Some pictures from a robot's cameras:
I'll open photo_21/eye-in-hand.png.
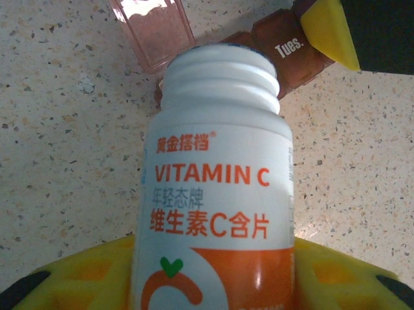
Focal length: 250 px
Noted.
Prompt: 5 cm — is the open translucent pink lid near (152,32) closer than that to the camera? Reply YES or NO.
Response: NO

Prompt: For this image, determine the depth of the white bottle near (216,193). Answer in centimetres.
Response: The camera is 5.4 cm from the white bottle near (216,193).

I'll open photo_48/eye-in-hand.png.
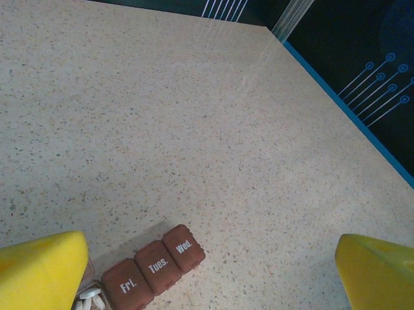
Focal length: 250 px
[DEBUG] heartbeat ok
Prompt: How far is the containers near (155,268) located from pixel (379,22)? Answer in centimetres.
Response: Looks like 68.4 cm.

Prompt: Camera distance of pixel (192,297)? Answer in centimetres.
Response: I'd say 22.9 cm.

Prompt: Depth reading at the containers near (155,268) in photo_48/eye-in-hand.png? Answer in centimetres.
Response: About 20.9 cm.

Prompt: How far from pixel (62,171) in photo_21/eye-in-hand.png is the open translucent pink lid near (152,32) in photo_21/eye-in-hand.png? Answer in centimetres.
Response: That's roughly 7.6 cm.

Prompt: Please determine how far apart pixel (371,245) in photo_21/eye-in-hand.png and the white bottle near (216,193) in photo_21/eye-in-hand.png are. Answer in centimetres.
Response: It's about 15.3 cm.

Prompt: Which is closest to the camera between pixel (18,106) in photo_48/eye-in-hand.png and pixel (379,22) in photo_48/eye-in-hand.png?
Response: The nearer one is pixel (18,106) in photo_48/eye-in-hand.png.

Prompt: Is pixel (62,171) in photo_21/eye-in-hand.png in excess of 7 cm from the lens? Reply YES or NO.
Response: YES

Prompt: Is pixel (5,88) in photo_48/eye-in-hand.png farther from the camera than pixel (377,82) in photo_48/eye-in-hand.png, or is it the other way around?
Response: It's pixel (377,82) in photo_48/eye-in-hand.png.

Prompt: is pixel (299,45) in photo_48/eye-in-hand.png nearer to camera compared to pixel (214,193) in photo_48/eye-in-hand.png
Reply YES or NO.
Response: NO

